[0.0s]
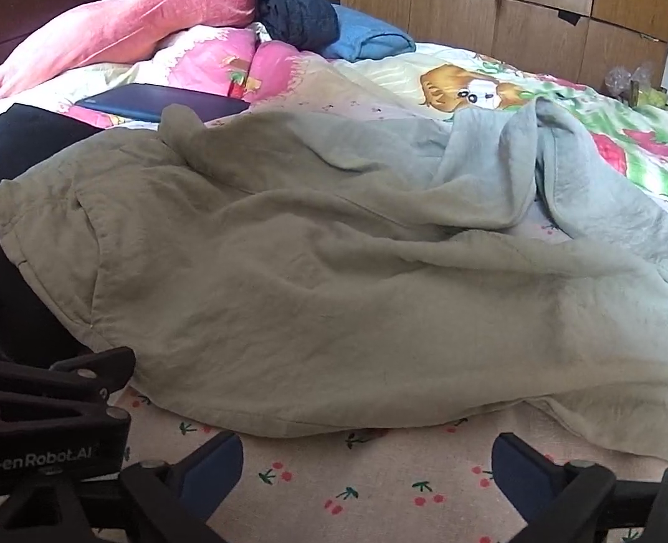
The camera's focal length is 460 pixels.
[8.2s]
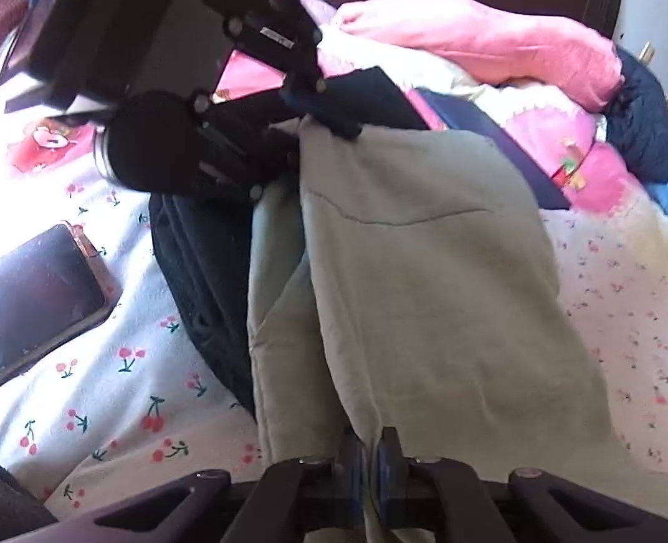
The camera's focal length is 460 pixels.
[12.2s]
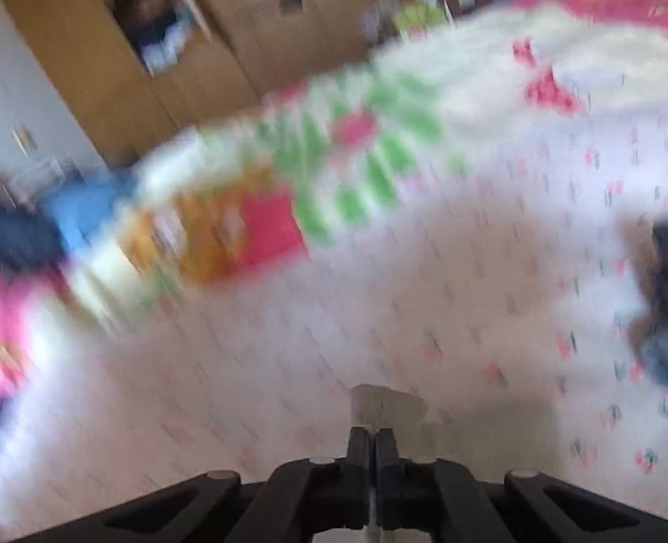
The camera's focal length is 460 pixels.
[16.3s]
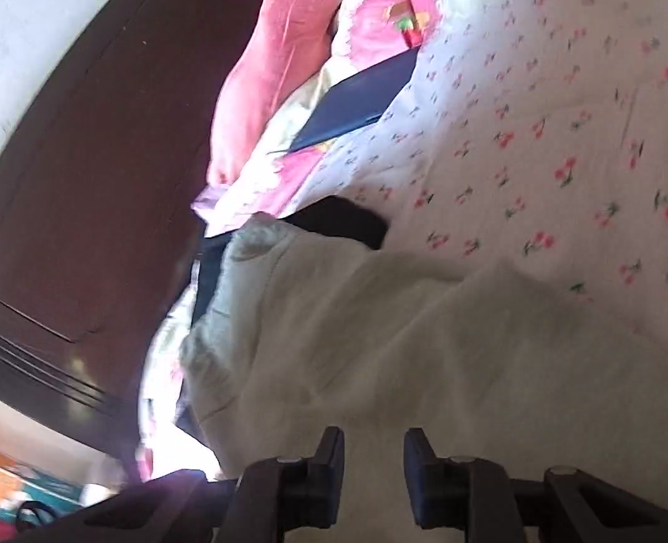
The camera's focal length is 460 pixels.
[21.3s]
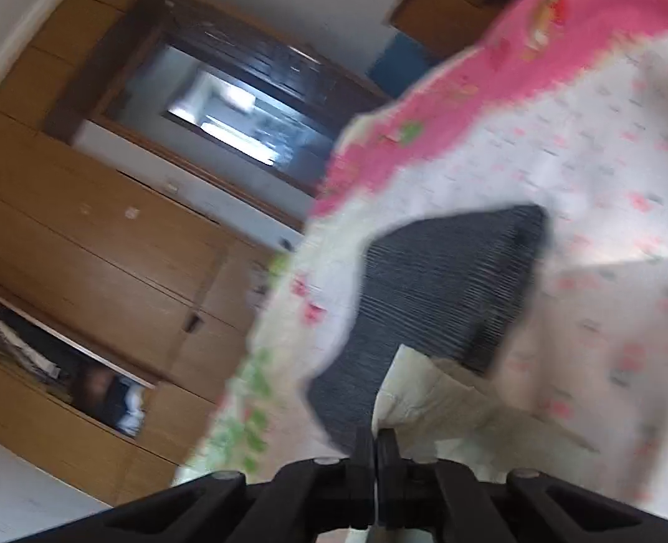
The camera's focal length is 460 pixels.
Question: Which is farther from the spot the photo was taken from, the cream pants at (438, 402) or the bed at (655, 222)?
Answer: The bed.

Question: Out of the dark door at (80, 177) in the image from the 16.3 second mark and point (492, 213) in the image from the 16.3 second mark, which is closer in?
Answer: Point (492, 213) in the image from the 16.3 second mark.

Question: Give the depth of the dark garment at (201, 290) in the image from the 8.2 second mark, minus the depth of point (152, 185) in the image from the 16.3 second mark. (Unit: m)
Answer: -0.689 metres.

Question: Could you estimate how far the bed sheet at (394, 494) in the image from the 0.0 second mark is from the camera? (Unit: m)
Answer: 0.148 metres.

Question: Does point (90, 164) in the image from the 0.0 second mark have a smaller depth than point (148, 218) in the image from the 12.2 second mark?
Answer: Yes.

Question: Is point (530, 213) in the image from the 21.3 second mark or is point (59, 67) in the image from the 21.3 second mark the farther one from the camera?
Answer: Point (59, 67) in the image from the 21.3 second mark.

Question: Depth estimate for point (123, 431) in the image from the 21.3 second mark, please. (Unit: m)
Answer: 2.233 metres.

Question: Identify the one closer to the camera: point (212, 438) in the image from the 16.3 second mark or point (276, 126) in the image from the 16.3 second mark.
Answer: Point (212, 438) in the image from the 16.3 second mark.

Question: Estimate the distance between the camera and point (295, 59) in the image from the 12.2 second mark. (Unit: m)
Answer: 1.860 metres.

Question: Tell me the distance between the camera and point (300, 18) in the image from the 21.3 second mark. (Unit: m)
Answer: 2.307 metres.

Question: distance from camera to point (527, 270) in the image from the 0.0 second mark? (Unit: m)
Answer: 0.234 metres.

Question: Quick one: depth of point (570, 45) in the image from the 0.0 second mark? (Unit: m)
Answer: 1.693 metres.

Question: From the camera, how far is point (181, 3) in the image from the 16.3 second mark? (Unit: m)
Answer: 0.893 metres.

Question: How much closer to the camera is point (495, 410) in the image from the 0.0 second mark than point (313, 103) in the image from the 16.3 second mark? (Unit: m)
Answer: 0.549 metres.

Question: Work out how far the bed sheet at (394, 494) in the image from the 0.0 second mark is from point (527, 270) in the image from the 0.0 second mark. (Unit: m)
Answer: 0.143 metres.

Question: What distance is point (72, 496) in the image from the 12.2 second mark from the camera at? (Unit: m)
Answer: 0.301 metres.

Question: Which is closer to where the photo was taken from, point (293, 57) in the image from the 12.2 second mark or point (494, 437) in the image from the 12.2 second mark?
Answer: Point (494, 437) in the image from the 12.2 second mark.

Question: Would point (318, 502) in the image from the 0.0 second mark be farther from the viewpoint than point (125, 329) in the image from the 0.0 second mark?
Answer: No.

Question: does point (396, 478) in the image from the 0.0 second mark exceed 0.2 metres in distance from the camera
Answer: No.

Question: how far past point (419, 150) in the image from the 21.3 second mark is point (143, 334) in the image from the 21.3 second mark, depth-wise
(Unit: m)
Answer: 1.491 metres.

